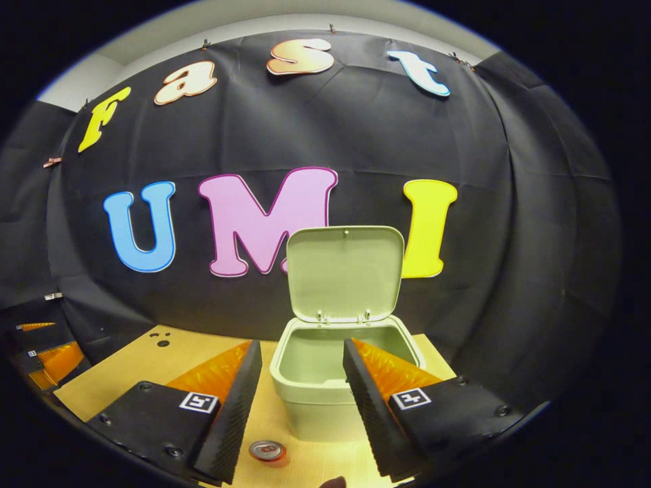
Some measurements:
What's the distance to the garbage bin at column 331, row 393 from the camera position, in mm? 202
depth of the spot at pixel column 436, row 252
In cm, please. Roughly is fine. 55
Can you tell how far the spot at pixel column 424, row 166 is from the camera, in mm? 489
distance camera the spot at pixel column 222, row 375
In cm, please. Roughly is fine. 8
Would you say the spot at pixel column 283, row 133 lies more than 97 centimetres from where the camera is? no
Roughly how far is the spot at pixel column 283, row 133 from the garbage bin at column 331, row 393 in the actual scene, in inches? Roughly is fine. 23
